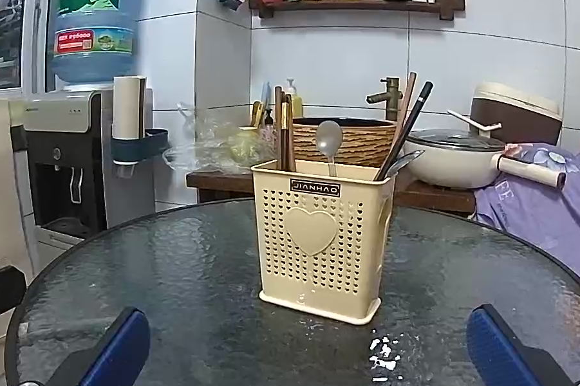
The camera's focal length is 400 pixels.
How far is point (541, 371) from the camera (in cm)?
8.0
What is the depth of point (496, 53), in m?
1.236
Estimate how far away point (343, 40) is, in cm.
137.1
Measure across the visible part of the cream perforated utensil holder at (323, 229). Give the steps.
Physical size ≈ 17.0 cm
Opposite edges: (309, 312), (324, 162)
Apparent size = √((324 - 309)² + (312 - 162)²) = 151 px
